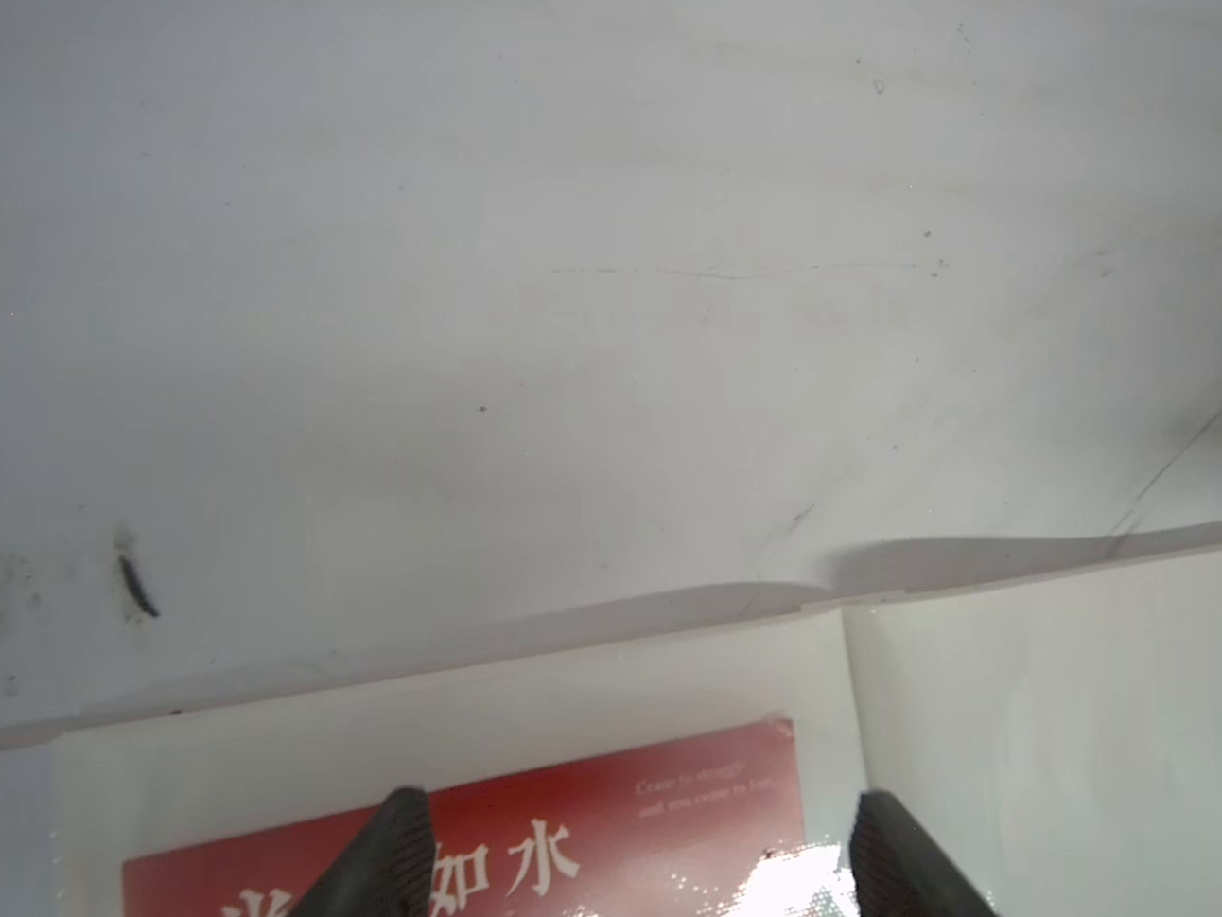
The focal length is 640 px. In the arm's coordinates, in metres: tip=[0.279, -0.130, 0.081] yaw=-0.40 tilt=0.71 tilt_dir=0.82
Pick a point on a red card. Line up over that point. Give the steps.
Red card: at (622, 882)
Where the gripper would land: (594, 753)
Error right in the image ≈ 0.007 m
Error up in the image ≈ -0.027 m
Image right, in the arm's axes = (cos(yaw), sin(yaw)) = (cos(-0.40), sin(-0.40)) = (0.921, -0.389)
Image up, in the arm's axes = (-sin(yaw), cos(yaw)) = (0.389, 0.921)
Move = error right · image right + error up · image up = 0.007 · (0.921, -0.389) + (-0.027) · (0.389, 0.921) = (-0.004, -0.028) m
New position = tip + move = (0.279, -0.130) + (-0.004, -0.028) = (0.275, -0.158) m
Length of the move = √((-0.004)² + (-0.028)²) = 0.028 m
Already lined up (within 0.02 m)? 0.028 ≥ 0.02, so no
